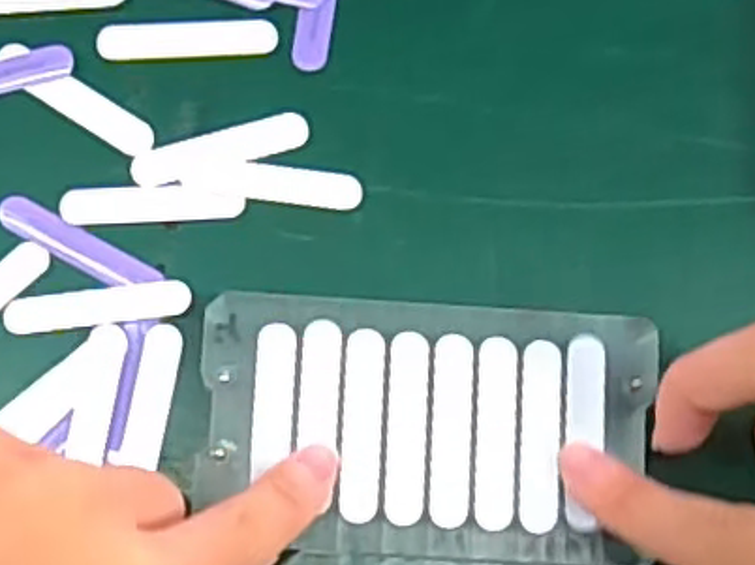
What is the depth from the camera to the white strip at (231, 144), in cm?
29.8
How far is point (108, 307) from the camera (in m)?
0.289
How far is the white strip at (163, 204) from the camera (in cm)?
29.5
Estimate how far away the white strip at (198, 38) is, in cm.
30.3
